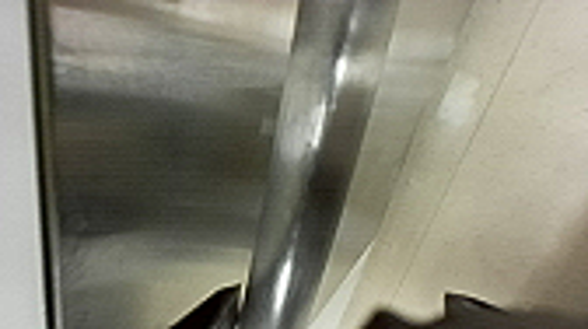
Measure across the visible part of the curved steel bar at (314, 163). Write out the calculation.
Actual size ≈ 2.6 cm
Edges: (275, 154), (350, 171)
Size in pixels = √((350 − 275)² + (171 − 154)²) = 77 px
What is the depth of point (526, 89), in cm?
67.7
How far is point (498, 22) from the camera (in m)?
0.680
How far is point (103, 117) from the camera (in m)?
0.115
